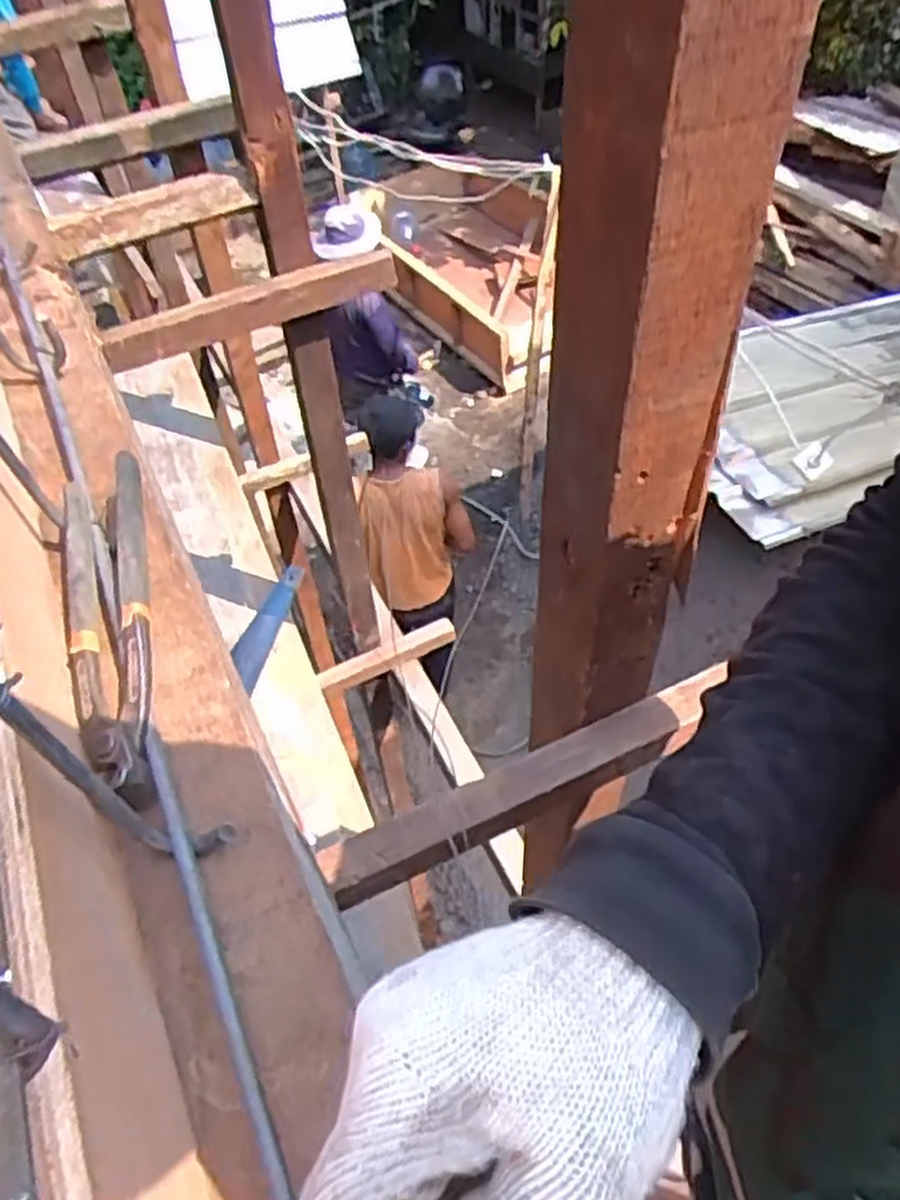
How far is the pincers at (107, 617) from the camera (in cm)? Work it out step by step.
Opposite edges: (116, 455), (134, 807)
Physical span ~ 19.4 cm
Span in pixels = sqrt((134 - 116)**2 + (807 - 455)**2) = 352 px
Focal length ~ 840 px
Depth = focal length * physical span / span in pixels = 840 * 19.4 / 352 = 46.3 cm
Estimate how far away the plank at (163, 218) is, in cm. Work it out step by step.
Opposite edges: (54, 240), (242, 187)
Physical span ~ 21.0 cm
Span in pixels = sqrt((242 - 54)**2 + (240 - 187)**2) = 195 px
Depth = focal length * physical span / span in pixels = 840 * 21.0 / 195 = 90.5 cm
